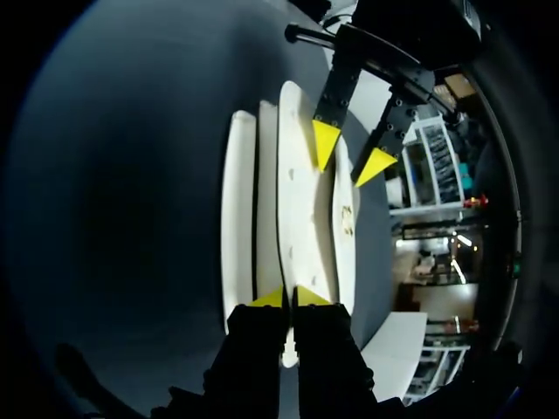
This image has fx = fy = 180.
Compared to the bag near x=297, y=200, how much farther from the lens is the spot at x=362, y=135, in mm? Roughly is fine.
319
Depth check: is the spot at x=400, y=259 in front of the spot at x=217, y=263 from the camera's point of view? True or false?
False.
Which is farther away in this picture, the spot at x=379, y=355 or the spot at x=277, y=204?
spot at x=379, y=355
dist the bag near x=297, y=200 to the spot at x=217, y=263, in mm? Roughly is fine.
77
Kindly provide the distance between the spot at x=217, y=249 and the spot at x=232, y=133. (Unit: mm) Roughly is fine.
100
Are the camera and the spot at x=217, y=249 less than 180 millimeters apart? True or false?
True.
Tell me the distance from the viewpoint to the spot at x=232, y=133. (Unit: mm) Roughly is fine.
148
